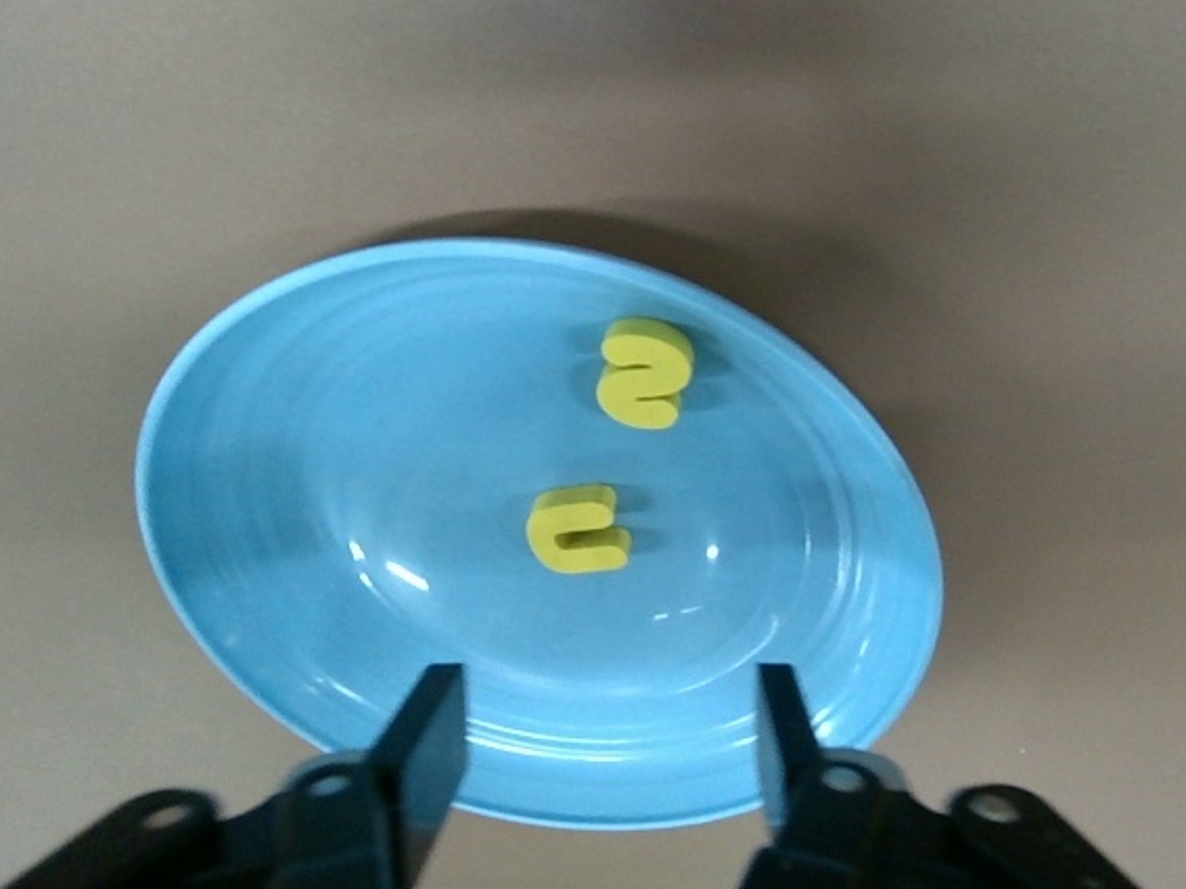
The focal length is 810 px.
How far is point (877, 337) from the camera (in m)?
0.181
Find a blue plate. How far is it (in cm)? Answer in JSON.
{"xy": [354, 440], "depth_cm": 20.1}
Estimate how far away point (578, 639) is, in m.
0.234
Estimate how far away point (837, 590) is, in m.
0.209
